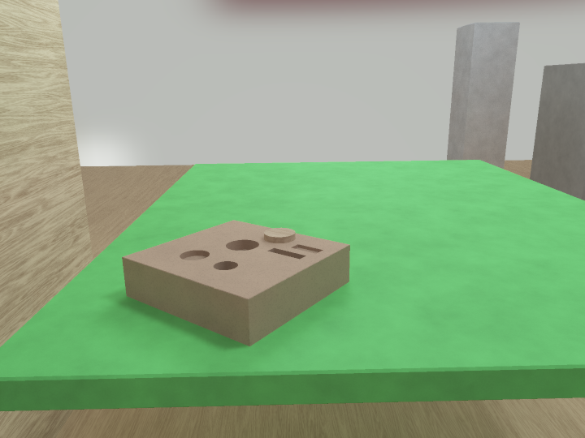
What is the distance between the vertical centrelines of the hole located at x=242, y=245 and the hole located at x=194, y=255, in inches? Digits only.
2.1
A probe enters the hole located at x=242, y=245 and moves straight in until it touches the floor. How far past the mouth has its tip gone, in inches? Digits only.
0.5
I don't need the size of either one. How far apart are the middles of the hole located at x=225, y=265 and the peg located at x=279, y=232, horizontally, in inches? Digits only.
3.7
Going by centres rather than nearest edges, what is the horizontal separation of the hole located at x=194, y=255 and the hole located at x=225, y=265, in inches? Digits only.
1.8
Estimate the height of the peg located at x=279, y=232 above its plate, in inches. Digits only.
0.3
